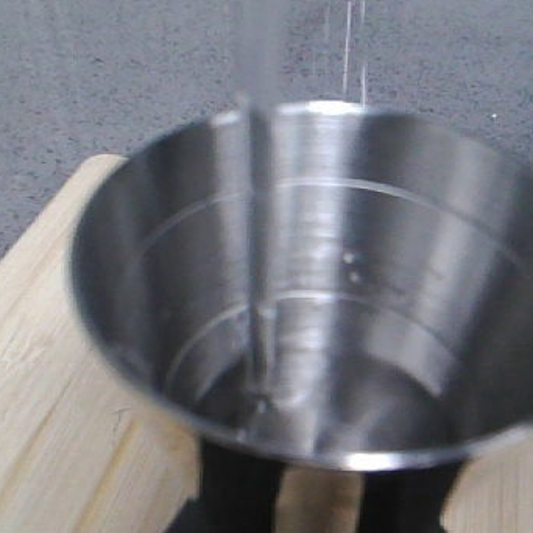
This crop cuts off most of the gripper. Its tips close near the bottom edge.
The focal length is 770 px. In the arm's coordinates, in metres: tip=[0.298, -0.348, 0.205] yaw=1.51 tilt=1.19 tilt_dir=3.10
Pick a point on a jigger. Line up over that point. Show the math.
Jigger: at (345, 284)
Where the gripper would land: (303, 525)
Offset right in the image ~ 0.006 m
Offset up in the image ~ 0.007 m
Image right, in the arm's axes = (cos(yaw), sin(yaw)) = (cos(1.51), sin(1.51)) = (0.061, 0.998)
Image up, in the arm's axes = (-sin(yaw), cos(yaw)) = (-0.998, 0.061)
Move = offset right * image right + offset up * image up = 0.006 * (0.061, 0.998) + 0.007 * (-0.998, 0.061) = (-0.007, 0.006) m
Target = tip + move = (0.298, -0.348) + (-0.007, 0.006) = (0.291, -0.342) m
Distance to move = sqrt((-0.007)**2 + 0.006**2) = 0.009 m
Lined up before moving (within 0.02 m)? 0.009 < 0.02, so yes
